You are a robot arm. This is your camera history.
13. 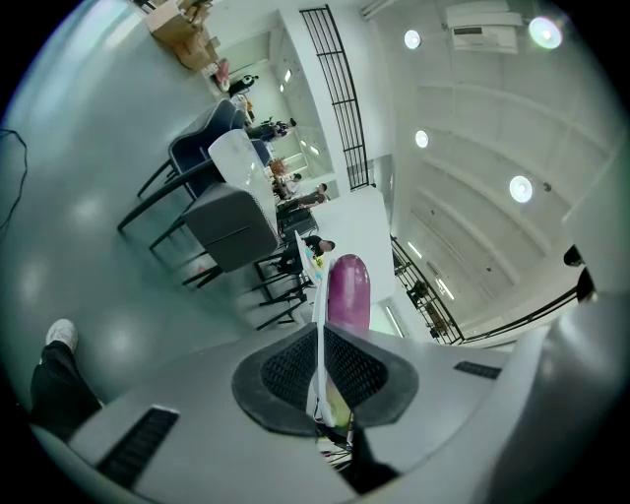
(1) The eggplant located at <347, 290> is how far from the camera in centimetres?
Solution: 14.6
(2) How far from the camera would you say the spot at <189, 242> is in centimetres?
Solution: 105.2
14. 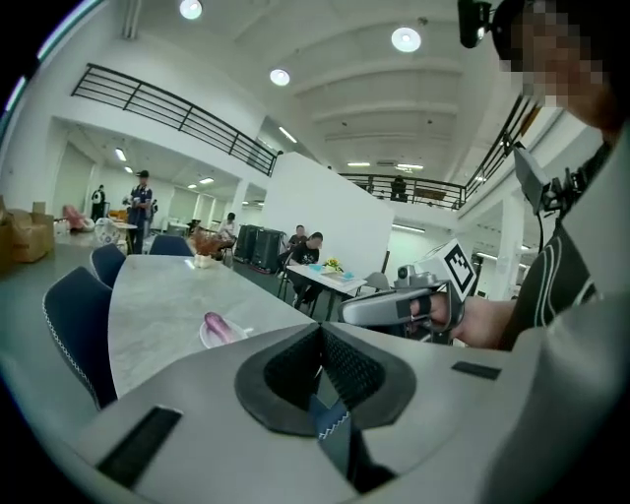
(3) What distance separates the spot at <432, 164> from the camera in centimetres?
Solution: 503.8
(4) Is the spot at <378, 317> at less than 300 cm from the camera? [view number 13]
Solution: Nope
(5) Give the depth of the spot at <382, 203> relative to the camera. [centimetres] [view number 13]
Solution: 454.8
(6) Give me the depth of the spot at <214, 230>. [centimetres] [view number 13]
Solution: 61.8
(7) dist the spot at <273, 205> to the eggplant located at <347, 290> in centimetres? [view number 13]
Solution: 129.6
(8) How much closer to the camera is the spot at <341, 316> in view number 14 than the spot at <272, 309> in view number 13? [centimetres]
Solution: 195.9
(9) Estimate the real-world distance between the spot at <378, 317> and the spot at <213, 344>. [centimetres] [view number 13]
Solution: 487.5
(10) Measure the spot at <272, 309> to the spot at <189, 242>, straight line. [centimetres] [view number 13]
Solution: 149.1
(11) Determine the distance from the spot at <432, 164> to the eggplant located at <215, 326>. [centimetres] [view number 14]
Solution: 821.6
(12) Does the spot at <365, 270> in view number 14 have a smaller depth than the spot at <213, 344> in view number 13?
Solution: Nope
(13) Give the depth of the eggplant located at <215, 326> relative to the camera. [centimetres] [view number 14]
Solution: 35.7
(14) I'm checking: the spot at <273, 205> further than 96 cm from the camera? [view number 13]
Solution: Yep
